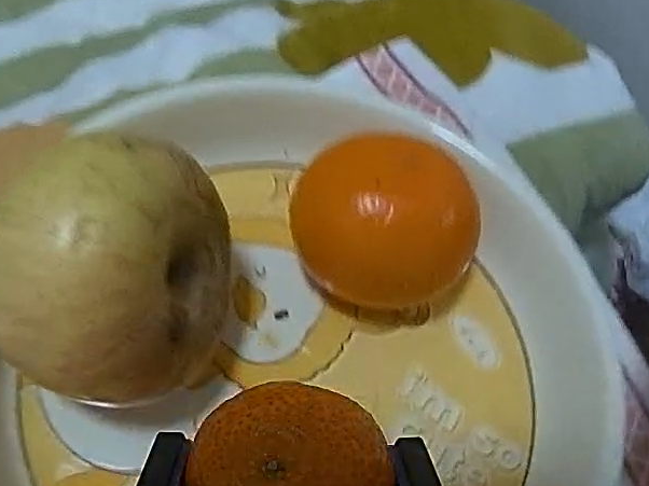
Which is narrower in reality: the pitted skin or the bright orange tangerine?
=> pitted skin
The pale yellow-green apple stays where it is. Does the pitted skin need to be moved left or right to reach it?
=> left
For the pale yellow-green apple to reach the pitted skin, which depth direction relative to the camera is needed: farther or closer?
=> closer
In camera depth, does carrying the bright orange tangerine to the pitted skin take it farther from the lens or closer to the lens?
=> closer
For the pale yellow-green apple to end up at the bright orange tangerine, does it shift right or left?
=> right
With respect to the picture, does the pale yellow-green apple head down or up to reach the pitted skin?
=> down
